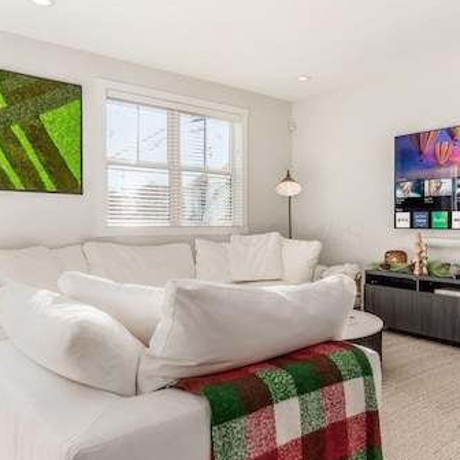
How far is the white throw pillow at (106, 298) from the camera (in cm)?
135.0
